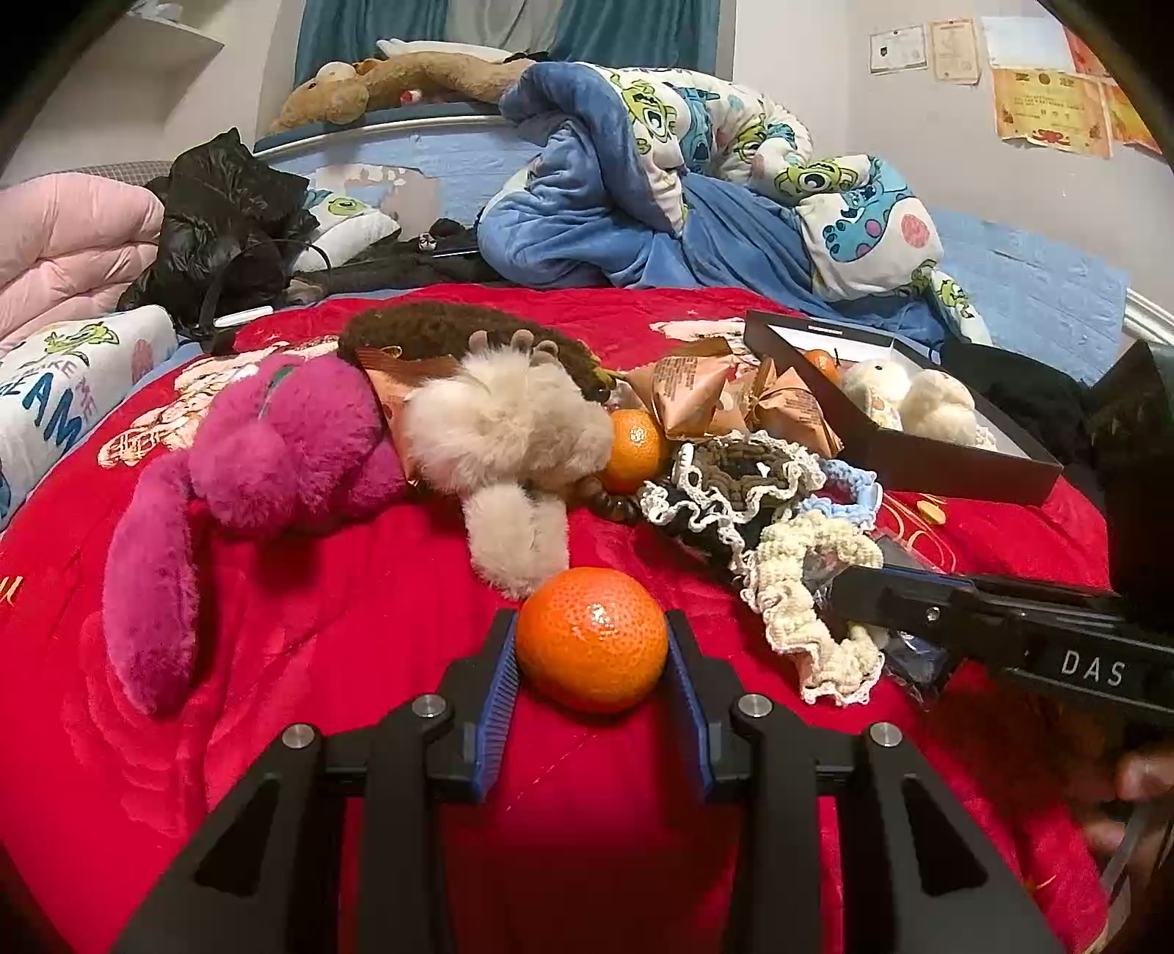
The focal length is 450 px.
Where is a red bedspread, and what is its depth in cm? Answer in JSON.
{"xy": [294, 646], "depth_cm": 11.6}
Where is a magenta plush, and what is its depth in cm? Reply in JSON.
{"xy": [287, 456], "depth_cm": 11.9}
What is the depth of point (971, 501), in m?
0.22
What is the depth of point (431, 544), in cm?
16.4
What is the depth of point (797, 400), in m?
0.20
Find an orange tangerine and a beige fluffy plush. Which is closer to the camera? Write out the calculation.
Orange tangerine: at (591, 639), depth ≈ 9.5 cm
Beige fluffy plush: at (507, 434), depth ≈ 14.7 cm
Compare the depths: 9.5 < 14.7
Answer: orange tangerine
